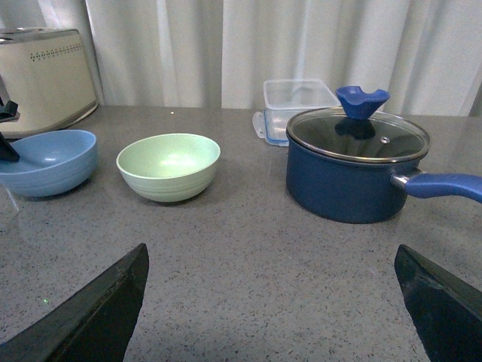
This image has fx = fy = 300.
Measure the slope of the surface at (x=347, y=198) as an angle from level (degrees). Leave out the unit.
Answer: 85
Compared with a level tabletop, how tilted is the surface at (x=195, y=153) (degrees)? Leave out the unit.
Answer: 67
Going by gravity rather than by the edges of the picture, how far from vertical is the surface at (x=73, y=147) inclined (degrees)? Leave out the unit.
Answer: 24
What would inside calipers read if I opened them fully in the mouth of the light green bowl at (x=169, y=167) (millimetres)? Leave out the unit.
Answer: 126
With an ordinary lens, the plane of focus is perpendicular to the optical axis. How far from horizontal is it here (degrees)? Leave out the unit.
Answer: 60
